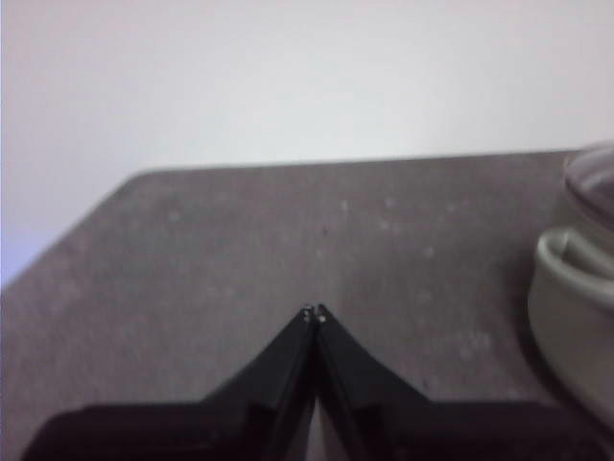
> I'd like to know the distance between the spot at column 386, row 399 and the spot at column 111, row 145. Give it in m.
0.816
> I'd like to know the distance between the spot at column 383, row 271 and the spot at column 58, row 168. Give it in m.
0.652
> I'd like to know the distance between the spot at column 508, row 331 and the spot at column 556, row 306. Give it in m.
0.098
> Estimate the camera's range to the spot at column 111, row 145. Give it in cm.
78.1
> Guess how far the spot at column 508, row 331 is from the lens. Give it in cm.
36.8
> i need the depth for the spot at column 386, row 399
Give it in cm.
7.9
